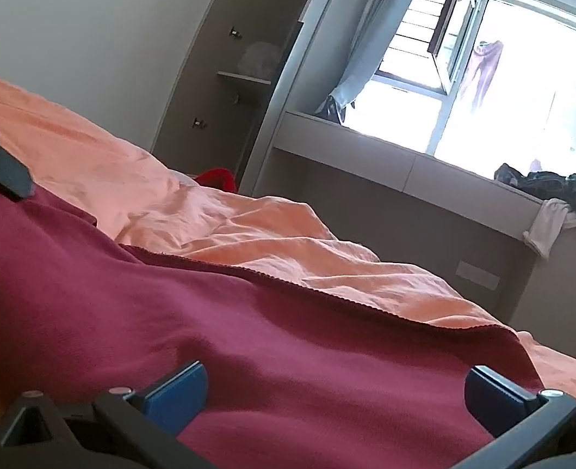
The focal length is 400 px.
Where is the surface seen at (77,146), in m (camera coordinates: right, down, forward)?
(-0.398, -0.170, 0.676)

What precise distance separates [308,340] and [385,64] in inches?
95.64

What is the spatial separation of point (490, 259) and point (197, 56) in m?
1.857

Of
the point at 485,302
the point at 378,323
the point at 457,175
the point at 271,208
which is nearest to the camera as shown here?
the point at 378,323

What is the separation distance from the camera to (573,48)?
1.975 m

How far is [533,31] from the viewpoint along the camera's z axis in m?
2.082

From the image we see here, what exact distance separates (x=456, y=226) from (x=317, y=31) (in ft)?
4.061

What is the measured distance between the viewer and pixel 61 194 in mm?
413

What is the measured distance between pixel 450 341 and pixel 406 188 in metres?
1.480

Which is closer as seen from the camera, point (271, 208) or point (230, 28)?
point (271, 208)

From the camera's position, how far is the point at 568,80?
2.028m

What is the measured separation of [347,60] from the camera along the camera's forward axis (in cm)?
219.1

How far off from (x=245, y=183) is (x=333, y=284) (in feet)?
4.442

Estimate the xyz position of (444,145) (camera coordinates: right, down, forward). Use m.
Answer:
(0.935, -0.555, 2.286)

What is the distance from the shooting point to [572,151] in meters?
2.006

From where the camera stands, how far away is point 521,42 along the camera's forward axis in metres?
2.156

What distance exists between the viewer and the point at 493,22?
219.7cm

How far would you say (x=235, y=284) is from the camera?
299 mm

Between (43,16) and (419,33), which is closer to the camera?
(43,16)

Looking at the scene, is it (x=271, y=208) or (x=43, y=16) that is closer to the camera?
(x=271, y=208)

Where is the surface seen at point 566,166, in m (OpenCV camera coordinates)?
(1.669, -0.459, 2.012)

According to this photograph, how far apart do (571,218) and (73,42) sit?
210.4 cm

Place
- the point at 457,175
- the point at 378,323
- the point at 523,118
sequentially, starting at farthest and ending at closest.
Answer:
the point at 523,118 → the point at 457,175 → the point at 378,323
